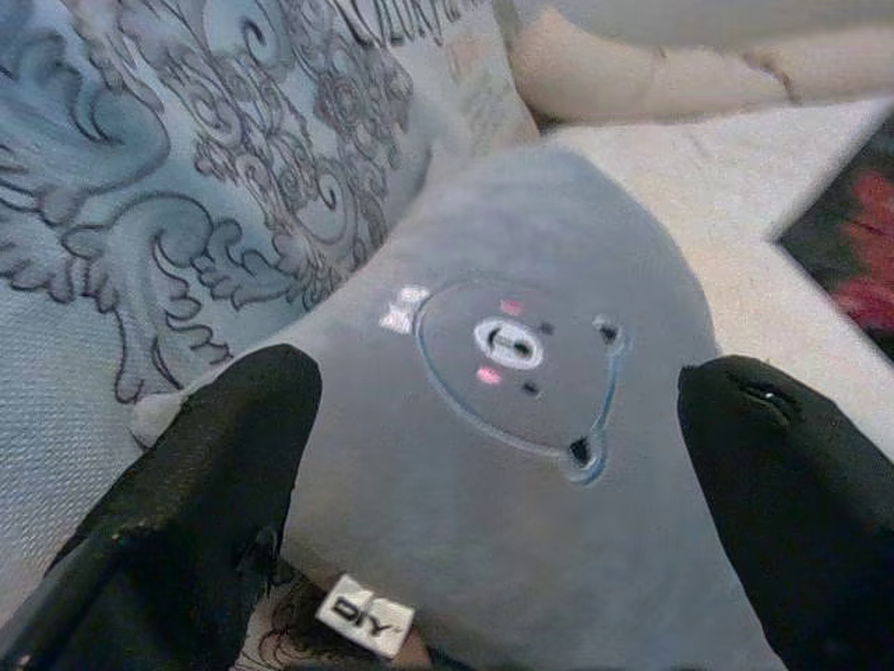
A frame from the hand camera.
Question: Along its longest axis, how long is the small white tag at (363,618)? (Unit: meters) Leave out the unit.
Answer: 0.029

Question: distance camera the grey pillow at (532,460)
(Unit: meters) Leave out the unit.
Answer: 0.197

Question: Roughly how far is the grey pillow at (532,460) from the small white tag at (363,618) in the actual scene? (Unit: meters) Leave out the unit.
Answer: 0.074

